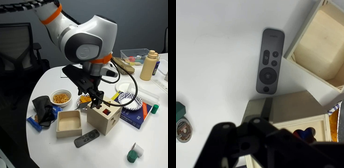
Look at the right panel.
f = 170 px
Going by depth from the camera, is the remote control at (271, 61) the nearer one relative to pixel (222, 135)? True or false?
False
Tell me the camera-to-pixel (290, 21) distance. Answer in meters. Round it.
About 0.36 m
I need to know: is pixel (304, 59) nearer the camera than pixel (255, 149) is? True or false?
False
